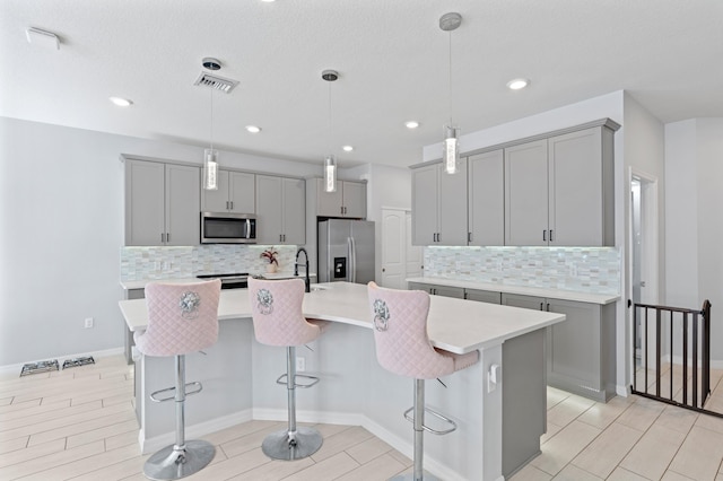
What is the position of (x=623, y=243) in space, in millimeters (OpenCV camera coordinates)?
(2324, 25, 3236)

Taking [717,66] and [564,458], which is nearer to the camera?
[564,458]

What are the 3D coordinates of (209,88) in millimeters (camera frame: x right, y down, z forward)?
(-1309, -1309, 3137)

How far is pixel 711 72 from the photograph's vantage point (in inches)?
114

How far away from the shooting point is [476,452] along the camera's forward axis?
1.93 m

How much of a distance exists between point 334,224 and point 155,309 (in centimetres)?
363

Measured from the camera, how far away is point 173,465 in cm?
222

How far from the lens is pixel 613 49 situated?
253 cm

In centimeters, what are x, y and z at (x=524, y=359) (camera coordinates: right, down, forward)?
(98, 72, 219)

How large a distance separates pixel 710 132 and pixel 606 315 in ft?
8.51

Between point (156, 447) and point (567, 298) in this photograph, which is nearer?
point (156, 447)

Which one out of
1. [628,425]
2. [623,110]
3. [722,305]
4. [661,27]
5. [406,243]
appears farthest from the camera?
[406,243]

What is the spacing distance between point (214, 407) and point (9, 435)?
1465 mm

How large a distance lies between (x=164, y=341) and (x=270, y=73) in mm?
2091

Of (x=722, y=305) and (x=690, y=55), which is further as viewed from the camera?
(x=722, y=305)

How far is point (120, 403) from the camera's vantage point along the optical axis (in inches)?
124

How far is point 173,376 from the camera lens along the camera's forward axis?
251 cm

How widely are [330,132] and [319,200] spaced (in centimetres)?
141

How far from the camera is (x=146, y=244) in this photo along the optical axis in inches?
174

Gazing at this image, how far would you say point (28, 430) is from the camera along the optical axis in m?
2.68

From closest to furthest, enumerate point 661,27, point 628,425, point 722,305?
point 661,27, point 628,425, point 722,305

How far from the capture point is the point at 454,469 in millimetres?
2053

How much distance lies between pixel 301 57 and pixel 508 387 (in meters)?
2.56
